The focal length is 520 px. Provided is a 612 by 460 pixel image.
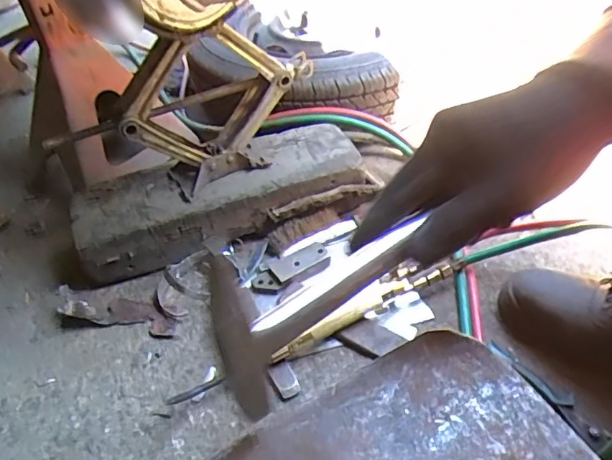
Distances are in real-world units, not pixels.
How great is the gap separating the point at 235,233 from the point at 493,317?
376 millimetres

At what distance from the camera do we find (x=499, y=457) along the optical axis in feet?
0.979

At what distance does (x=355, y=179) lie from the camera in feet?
2.579

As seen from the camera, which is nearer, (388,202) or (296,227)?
(388,202)

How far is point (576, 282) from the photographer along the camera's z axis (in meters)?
0.606

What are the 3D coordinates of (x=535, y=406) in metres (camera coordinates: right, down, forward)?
(0.141, 0.109, 0.319)

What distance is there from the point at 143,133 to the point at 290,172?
22.1 centimetres

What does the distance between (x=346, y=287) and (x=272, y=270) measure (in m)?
0.436

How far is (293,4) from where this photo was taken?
1.024 metres

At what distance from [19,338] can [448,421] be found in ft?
1.993

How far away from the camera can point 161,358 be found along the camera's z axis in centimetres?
65.6

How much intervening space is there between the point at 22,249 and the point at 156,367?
338 mm

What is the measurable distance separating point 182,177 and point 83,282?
214mm

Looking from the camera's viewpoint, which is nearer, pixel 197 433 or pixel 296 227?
pixel 197 433

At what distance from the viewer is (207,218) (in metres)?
0.729

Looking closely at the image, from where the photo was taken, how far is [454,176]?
0.311 m

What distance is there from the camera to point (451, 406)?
1.059 feet

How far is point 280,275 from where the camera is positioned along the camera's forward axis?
0.717m

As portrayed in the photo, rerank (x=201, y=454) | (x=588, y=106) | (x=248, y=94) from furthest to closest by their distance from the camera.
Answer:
(x=248, y=94) > (x=201, y=454) > (x=588, y=106)

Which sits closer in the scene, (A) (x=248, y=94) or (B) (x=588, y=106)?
(B) (x=588, y=106)

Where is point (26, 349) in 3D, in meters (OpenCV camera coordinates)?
(-0.368, 0.158, 0.685)

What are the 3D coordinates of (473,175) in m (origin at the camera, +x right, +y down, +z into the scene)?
(0.099, -0.032, 0.308)

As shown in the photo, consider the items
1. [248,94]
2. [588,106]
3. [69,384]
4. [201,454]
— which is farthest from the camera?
[248,94]
